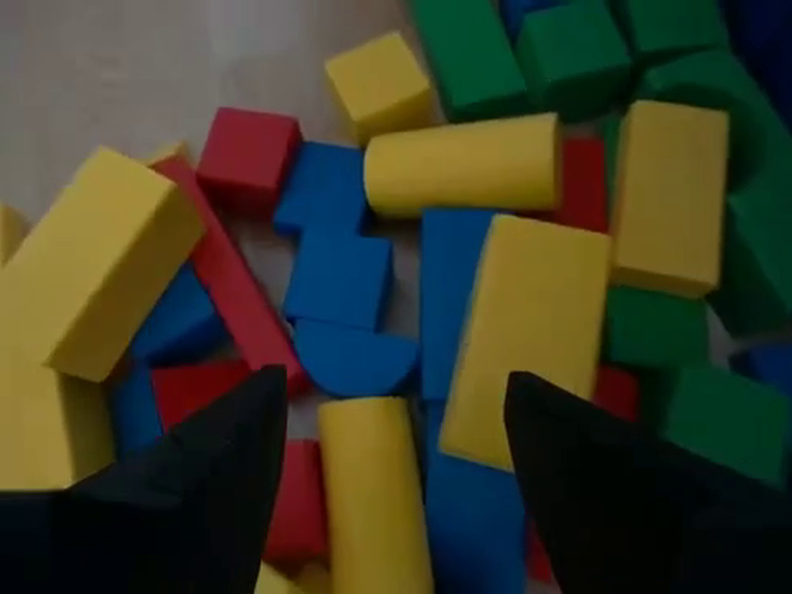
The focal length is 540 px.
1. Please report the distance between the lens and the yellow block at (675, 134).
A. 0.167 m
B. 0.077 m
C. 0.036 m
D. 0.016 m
A
